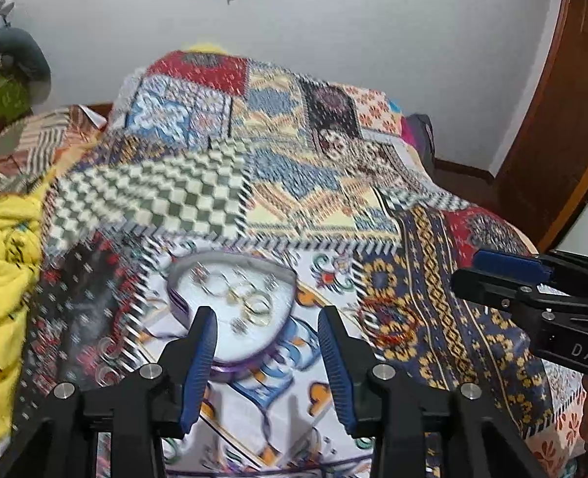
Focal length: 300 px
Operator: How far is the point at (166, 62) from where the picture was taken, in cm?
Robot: 58.2 cm
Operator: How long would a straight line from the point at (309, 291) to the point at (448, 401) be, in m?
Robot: 0.201 m
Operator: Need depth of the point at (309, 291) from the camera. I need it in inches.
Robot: 10.5 in
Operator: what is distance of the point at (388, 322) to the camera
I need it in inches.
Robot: 10.4 in
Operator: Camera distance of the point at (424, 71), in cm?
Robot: 139.5 cm
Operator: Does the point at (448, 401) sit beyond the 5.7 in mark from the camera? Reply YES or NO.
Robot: NO
